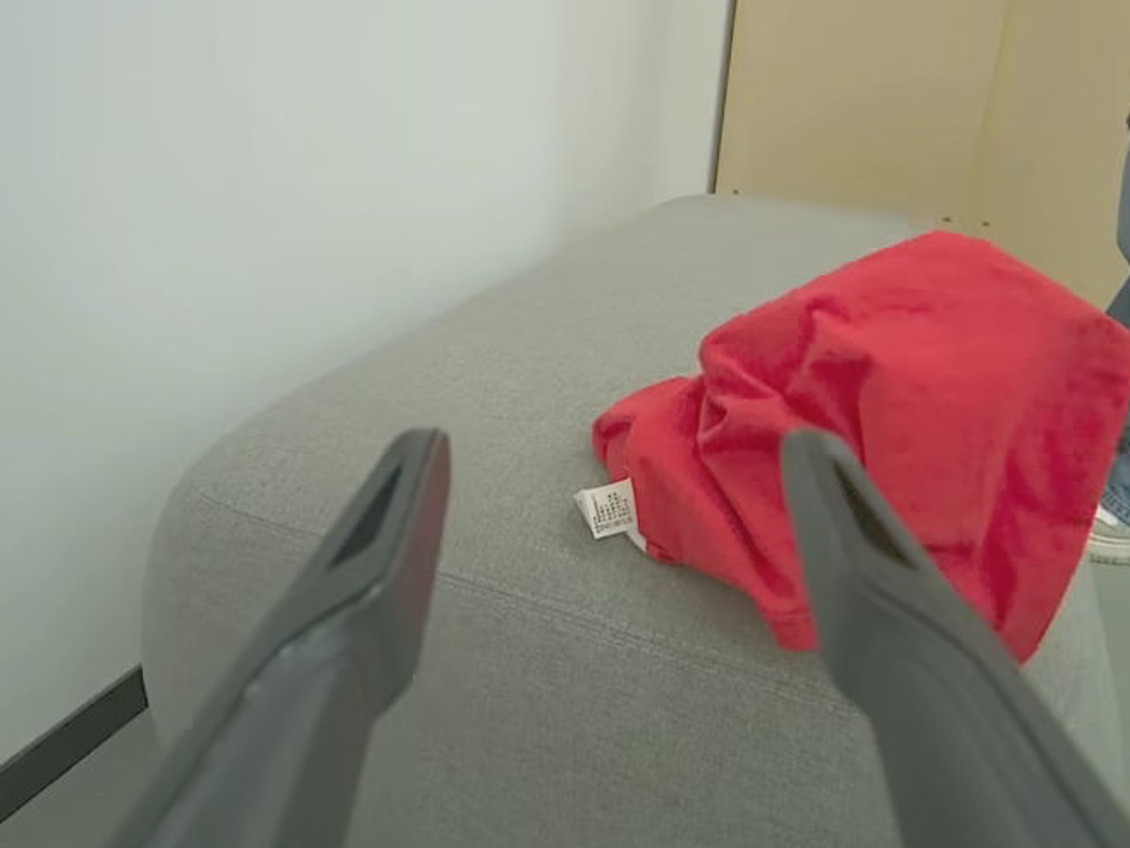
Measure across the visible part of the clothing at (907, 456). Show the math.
True size ≈ 21.3 cm
Opposite edges: (706, 336), (1079, 560)
Size in the image = √((1079 - 706)² + (560 - 336)²) = 435 px
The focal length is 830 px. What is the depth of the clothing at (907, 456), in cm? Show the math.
Depth = focal length × true size / size in the image = 830 × 21.3 / 435 = 40.6 cm
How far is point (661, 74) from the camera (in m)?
1.629
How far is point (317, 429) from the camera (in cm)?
54.7
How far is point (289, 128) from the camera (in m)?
0.792
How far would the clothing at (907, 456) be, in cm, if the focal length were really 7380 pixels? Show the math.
Depth = focal length × true size / size in the image = 7380 × 21.3 / 435 = 361.4 cm
